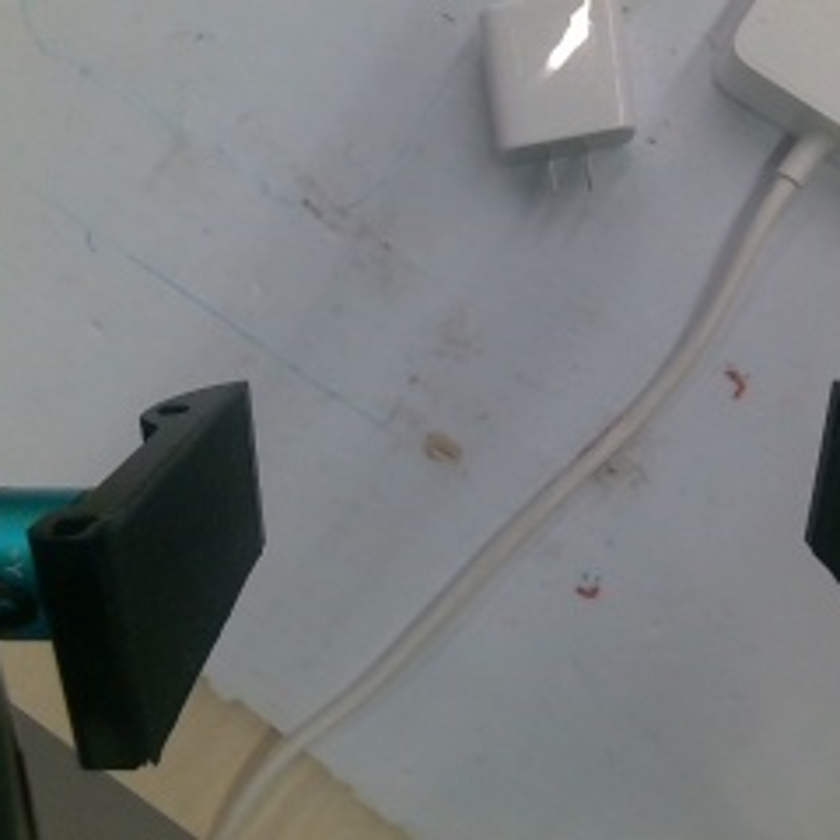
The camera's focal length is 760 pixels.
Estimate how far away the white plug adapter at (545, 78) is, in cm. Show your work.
Actual size: about 4.4 cm
Endpoints: (488, 86), (623, 69)
Size in pixels = sqrt((623 - 488)^2 + (86 - 69)^2) = 136 px
Distance = focal length * actual size / size in pixels = 760 * 4.4 / 136 = 24.6 cm
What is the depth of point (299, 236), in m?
0.295
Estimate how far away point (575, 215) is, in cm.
28.0
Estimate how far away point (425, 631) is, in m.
0.304
